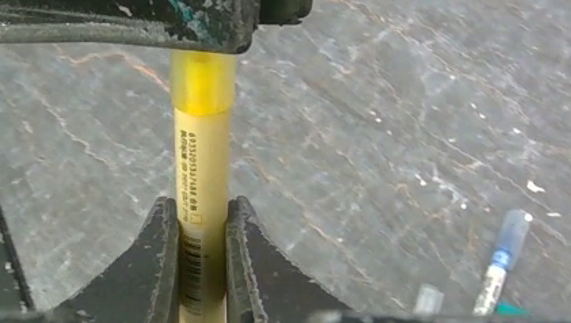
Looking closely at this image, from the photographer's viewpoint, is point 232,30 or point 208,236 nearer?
point 232,30

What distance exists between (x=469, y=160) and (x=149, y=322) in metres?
0.400

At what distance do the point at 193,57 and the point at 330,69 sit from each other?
0.389 metres

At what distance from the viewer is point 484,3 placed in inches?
20.29

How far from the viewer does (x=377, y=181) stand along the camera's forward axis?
1.443 ft

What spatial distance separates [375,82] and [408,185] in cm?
9.3

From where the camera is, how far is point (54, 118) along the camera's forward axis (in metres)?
0.472

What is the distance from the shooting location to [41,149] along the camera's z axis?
1.503 ft

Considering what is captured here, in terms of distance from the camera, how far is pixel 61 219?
429mm

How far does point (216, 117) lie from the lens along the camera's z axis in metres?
0.112

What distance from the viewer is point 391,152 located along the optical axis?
450 millimetres

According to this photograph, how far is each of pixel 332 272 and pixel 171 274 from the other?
1.050 ft

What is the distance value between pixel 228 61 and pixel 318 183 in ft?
1.096

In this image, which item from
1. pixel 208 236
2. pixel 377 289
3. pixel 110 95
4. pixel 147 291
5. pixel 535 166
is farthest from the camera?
pixel 110 95

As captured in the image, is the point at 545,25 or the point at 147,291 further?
the point at 545,25

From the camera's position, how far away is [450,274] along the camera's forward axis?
0.406 meters

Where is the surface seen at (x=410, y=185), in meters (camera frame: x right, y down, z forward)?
(0.088, 0.017, 0.438)

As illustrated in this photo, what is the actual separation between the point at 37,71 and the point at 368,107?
0.942 ft

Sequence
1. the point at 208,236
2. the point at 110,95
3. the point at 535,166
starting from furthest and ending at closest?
the point at 110,95, the point at 535,166, the point at 208,236

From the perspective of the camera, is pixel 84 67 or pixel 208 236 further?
pixel 84 67

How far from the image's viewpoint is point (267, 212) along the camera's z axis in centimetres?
43.0

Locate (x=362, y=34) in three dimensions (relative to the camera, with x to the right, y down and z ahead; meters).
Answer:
(0.064, -0.108, 0.504)

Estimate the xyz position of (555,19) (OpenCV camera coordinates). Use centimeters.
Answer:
(21.9, -11.7, 50.6)
